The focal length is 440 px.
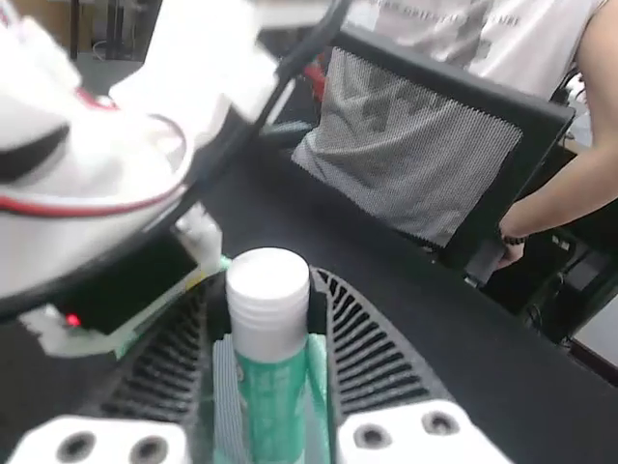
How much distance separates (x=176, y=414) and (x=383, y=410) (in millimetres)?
38

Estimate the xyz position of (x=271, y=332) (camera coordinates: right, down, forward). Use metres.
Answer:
(-0.008, 0.028, 0.115)

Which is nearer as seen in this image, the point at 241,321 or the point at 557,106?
the point at 241,321

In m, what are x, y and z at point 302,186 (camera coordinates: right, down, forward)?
(-0.001, -0.046, 0.506)

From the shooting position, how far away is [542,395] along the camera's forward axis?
0.357 meters

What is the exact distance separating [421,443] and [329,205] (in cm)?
42.2

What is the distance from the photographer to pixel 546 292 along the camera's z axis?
1.707 m

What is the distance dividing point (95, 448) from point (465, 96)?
1.757ft

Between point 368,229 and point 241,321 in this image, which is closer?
point 241,321

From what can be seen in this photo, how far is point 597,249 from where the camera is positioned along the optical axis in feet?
5.204

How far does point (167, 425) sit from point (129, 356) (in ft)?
0.076

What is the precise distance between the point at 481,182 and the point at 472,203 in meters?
0.037

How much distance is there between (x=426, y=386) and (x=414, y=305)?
322 millimetres

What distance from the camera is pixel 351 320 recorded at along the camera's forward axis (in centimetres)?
10.6

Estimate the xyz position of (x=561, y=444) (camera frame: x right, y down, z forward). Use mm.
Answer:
(190, 161, 322)

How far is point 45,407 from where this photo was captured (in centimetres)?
23.7

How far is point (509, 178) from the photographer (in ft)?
1.861

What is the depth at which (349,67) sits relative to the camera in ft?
1.990

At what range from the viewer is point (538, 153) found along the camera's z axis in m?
0.529

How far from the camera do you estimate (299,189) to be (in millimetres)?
499

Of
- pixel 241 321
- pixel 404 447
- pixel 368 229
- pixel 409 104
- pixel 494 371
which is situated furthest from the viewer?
pixel 409 104

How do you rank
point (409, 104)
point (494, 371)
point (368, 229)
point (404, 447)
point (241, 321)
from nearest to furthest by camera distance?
1. point (404, 447)
2. point (241, 321)
3. point (494, 371)
4. point (368, 229)
5. point (409, 104)

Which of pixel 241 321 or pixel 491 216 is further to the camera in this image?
pixel 491 216
